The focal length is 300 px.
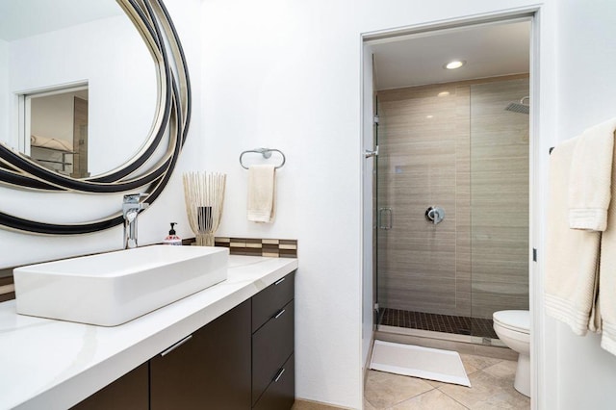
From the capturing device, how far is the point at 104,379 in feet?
1.96

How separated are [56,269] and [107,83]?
0.82 meters

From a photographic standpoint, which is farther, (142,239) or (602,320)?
(142,239)

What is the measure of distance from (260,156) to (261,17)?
0.84 metres

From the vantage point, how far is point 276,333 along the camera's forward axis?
149 centimetres

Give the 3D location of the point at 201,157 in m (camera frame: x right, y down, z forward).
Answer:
(-0.68, -0.30, 1.94)

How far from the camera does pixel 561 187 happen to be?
44.5 inches

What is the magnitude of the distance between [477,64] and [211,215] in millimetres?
2514

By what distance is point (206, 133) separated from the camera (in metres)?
1.94

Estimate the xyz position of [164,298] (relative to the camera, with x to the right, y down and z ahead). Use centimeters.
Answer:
(-43, 28, 90)

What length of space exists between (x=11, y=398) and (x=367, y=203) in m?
1.85

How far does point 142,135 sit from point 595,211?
1.79 m

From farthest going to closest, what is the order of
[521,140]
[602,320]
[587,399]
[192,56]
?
1. [521,140]
2. [192,56]
3. [587,399]
4. [602,320]

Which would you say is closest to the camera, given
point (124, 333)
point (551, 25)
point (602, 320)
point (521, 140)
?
point (124, 333)

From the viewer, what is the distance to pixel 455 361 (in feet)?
7.43

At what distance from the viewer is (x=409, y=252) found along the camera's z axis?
3.08 m

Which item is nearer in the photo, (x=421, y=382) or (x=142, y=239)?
(x=142, y=239)

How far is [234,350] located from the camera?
1.09 meters

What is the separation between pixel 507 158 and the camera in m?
2.70

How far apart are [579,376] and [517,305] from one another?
1539 millimetres

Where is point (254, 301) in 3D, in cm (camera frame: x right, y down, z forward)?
(-22, 40, 125)

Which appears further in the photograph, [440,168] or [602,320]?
[440,168]

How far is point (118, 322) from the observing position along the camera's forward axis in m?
0.76
